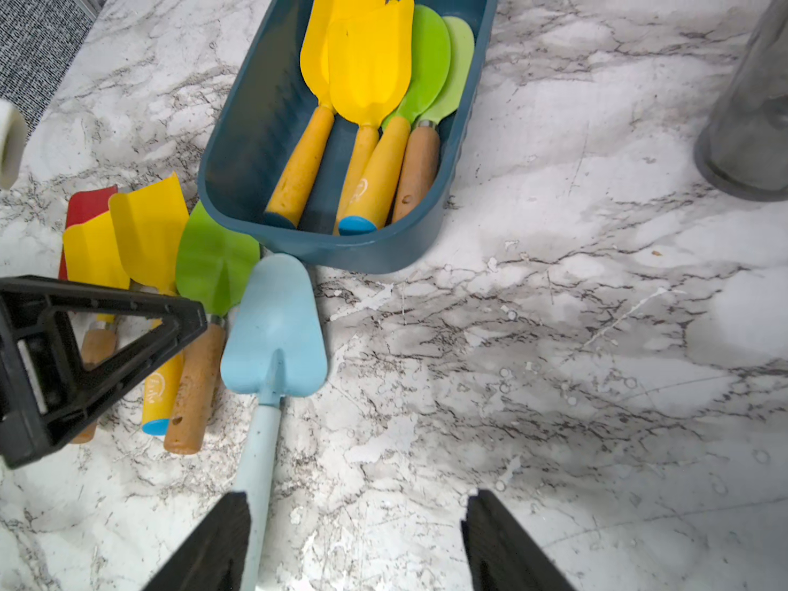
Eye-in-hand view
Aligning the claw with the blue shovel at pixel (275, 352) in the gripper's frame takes 5.5 cm left and 4.1 cm down.
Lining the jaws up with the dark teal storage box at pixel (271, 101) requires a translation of 6.6 cm left and 9.9 cm up.
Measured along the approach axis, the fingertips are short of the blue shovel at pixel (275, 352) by 13.7 cm.
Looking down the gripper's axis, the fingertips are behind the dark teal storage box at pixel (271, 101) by 24.7 cm.
